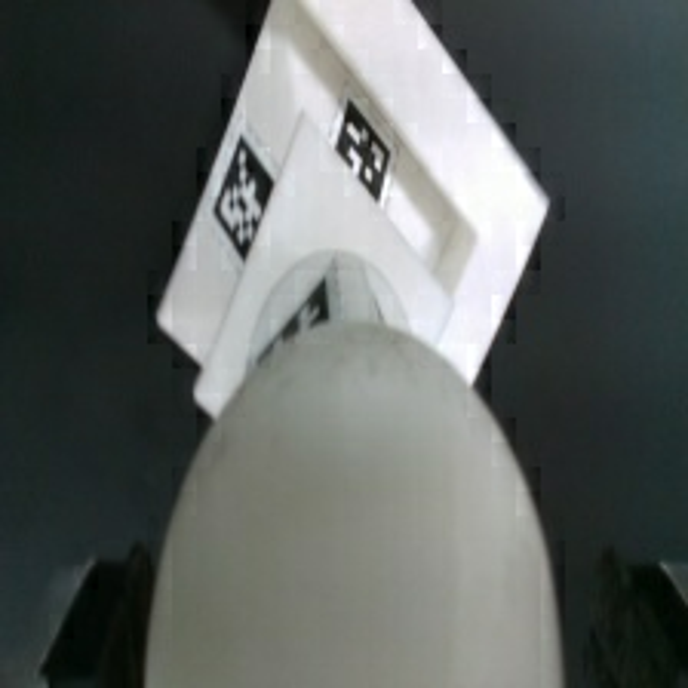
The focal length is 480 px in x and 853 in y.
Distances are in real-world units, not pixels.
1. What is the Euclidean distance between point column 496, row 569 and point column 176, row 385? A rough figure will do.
16 centimeters
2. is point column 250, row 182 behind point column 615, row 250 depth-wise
nope
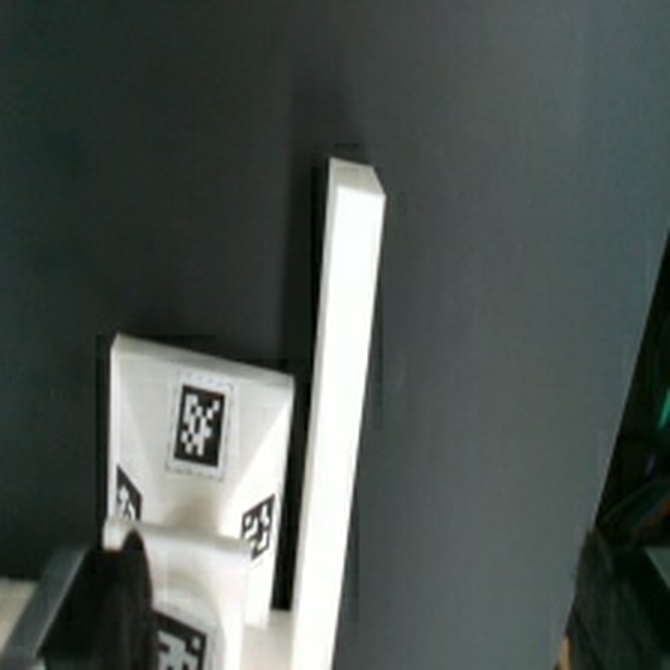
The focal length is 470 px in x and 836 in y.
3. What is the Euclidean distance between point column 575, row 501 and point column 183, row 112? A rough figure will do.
25 centimeters
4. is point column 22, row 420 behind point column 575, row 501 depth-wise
nope
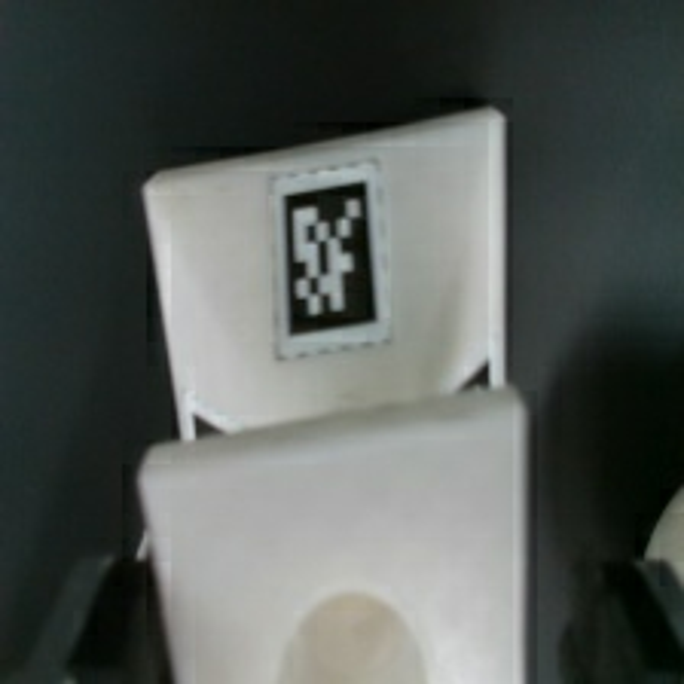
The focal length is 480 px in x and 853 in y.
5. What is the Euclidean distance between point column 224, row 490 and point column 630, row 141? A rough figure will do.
12 centimeters
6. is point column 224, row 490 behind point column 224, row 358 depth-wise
nope
